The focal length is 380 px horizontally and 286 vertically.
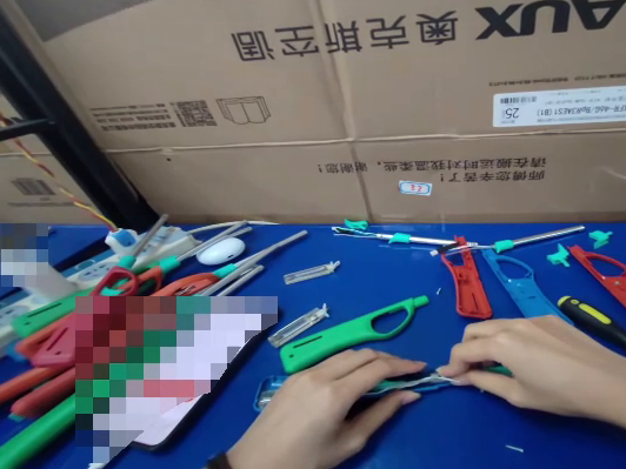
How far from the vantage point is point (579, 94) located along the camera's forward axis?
1.027 ft

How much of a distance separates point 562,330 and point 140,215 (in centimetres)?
62.9

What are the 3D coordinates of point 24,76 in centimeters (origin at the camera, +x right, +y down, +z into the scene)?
(-32.8, -25.4, 52.4)

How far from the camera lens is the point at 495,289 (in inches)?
14.62

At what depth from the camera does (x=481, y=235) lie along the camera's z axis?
81.4cm

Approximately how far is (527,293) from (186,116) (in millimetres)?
484

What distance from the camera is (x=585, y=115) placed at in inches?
12.90

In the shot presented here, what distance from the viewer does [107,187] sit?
625 mm

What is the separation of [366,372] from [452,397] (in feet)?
0.246

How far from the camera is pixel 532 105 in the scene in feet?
1.111

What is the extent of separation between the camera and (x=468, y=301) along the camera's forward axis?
1.177 feet

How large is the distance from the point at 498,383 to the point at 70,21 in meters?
0.625

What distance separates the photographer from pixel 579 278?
1.162 feet

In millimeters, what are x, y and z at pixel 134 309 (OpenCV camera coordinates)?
(-178, 102, 482)

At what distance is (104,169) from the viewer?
0.609 m

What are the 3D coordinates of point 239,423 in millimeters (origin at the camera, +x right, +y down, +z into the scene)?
(-47, 186, 331)
